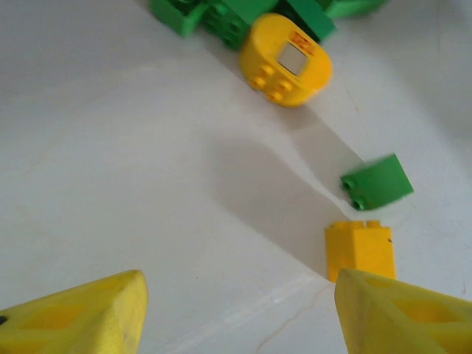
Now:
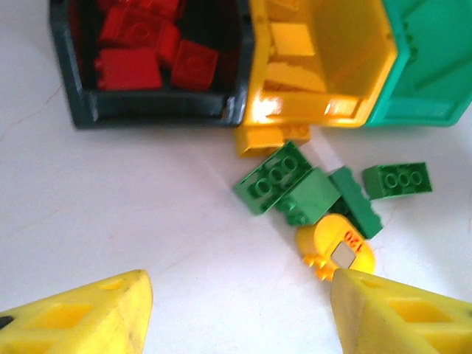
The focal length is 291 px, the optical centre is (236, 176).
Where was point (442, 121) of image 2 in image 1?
out of view
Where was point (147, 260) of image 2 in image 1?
[54, 98]
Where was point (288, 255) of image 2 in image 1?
[233, 83]
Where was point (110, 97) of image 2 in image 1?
out of view
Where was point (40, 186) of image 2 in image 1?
out of view
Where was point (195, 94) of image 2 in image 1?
out of view
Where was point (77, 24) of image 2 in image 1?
out of view
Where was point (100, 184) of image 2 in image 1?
out of view
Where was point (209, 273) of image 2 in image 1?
[139, 108]
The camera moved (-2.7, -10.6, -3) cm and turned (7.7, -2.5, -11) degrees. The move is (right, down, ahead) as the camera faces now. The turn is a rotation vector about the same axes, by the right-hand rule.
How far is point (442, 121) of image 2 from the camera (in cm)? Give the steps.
Same point in image 1: out of view, so can't triangulate
Depth ~ 29.8 cm
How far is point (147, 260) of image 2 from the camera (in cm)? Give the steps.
Same point in image 1: (54, 98)
Lens distortion: small
Corrected for the turn = (54, 98) rotated by (-7.7, 2.5, 11) degrees = (90, 110)
Disparity in y = 110 - 260 = -150 px
Pixels from centre = 110 - 176 = -66 px
Depth = (focal length * move down - pixels from centre * move ahead) / disparity = (291 * (-10.6) - (-66) * (-3)) / (-150) = (-3084.6 - 198) / (-150) = -3282.6 / (-150) = 21.9 cm
